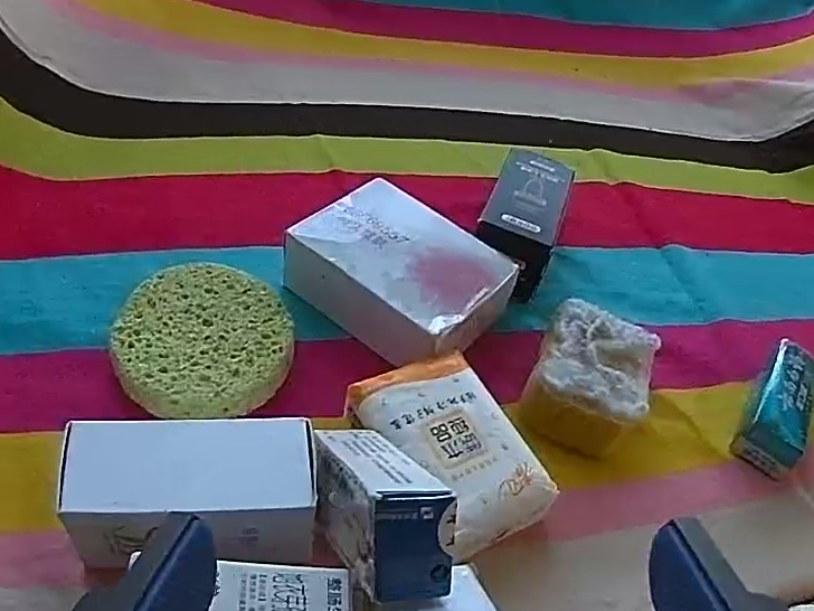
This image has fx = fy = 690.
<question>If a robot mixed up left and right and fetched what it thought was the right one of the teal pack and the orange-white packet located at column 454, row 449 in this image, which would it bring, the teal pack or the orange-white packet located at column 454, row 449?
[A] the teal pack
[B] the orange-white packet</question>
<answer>[B]</answer>
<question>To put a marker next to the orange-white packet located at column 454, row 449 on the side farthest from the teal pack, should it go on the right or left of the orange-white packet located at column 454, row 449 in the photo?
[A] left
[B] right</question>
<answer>[A]</answer>
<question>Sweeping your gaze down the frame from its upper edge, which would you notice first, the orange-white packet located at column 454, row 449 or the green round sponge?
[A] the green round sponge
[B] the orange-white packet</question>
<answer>[A]</answer>
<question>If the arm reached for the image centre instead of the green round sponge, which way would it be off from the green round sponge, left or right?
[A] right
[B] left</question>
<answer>[A]</answer>
